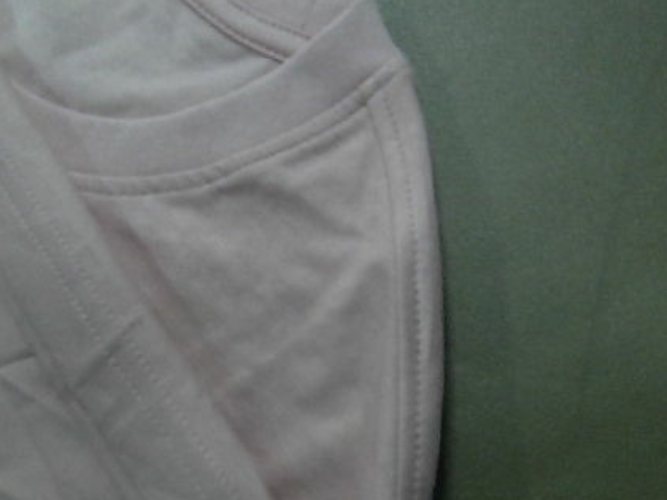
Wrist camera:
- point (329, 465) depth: 16.1 centimeters.
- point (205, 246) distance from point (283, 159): 2.8 centimeters.
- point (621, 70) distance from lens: 17.4 centimeters.
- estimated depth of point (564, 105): 17.4 centimeters.
